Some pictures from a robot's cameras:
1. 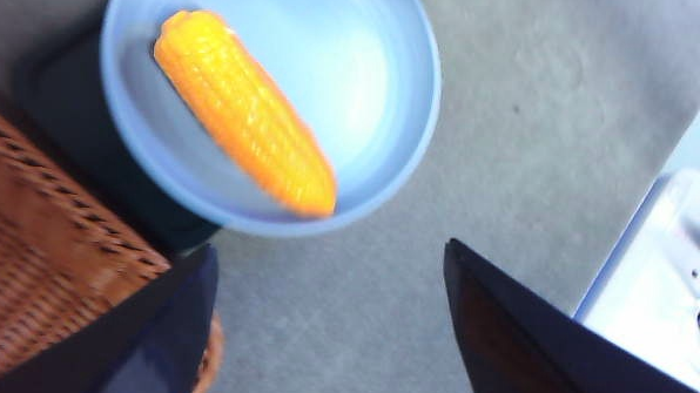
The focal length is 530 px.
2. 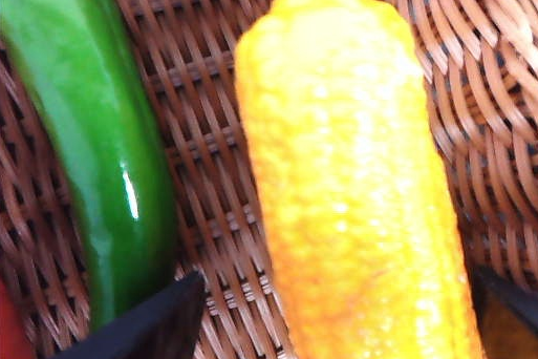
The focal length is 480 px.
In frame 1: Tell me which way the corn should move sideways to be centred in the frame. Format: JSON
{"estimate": "right"}
